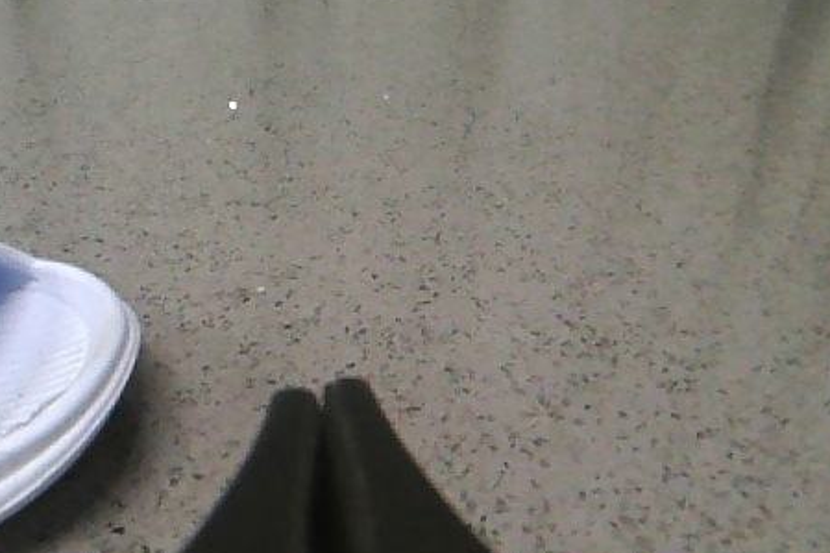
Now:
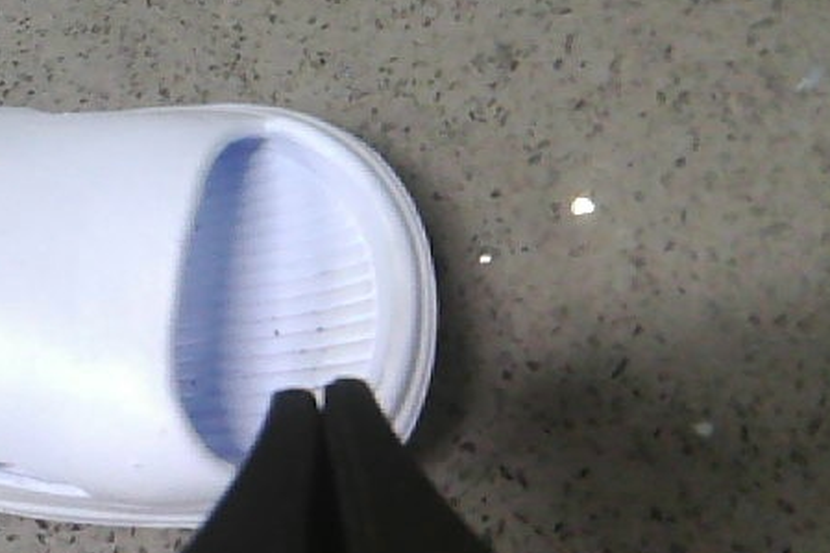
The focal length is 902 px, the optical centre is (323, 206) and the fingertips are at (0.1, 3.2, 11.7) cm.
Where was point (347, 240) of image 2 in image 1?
[73, 337]
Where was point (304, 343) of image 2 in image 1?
out of view
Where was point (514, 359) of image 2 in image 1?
[184, 472]
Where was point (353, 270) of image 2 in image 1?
[67, 356]
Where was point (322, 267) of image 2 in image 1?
[42, 356]
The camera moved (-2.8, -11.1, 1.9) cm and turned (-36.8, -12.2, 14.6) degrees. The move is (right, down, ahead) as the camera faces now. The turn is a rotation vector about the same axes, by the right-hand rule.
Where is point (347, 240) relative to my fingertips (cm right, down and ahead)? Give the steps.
In image 1: (73, 337)
Lens distortion: small
With the camera's turn undone = (73, 337) rotated by (36.8, 12.2, -14.6) degrees = (224, -232)
Disparity in y = -232 − 240 = -472 px
Pixels from centre = -232 − 206 = -438 px
Depth = (focal length × move down − pixels from centre × move ahead) / disparity = (902 × (-11.1) − (-438) × 1.9) / (-472) = (-10012.2 − (-832.2)) / (-472) = -9180 / (-472) = 19.4 cm
Right of the camera = (x − centre x) × depth / focal length = (347 − 323) × 19.4 / 902 = 0.5 cm
Down from the camera = (y − centre y) × depth / focal length = (240 − 206) × 19.4 / 902 = 0.7 cm
Offset = (right, down, depth) − fingertips = (0.5, 0.7, 19.4) − (0.1, 3.2, 11.7) = (0.4, -2.5, 7.7) cm
If I closed now, would that point be between the fingertips? no
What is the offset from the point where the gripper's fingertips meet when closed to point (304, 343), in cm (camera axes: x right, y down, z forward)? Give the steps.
In image 1: out of view, so can't triangulate
Depth ≈ 19.4 cm
Right of the camera = (x − centre x) × depth / focal length = (304 − 323) × 19.4 / 902 = -0.4 cm
Down from the camera = (y − centre y) × depth / focal length = (343 − 206) × 19.4 / 902 = 2.9 cm
Offset = (right, down, depth) − fingertips = (-0.4, 2.9, 19.4) − (0.1, 3.2, 11.7) = (-0.5, -0.3, 7.7) cm
If I closed now, would that point be between the fingertips? no
